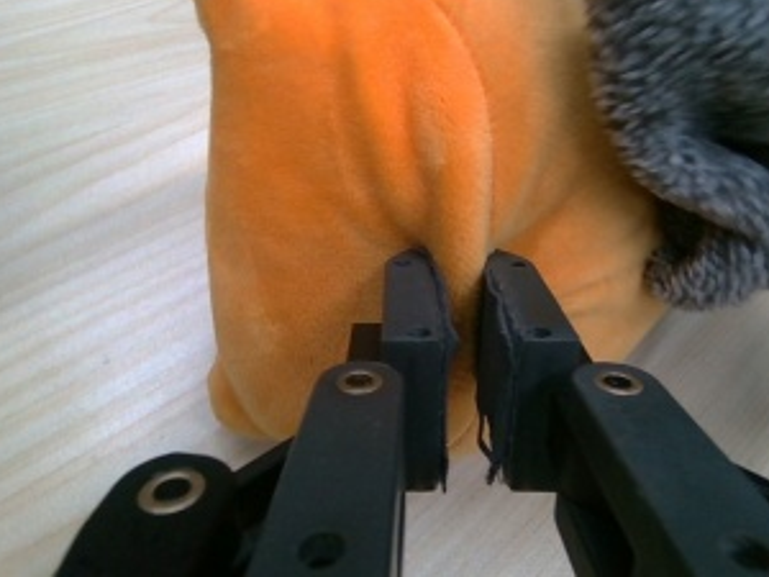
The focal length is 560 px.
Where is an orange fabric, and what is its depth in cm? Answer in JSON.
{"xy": [408, 134], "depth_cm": 9.1}
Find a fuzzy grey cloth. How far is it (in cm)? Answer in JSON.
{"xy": [734, 42], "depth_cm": 9.3}
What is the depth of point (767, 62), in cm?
9.5
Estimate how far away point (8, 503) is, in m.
0.131
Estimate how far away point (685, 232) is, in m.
0.102
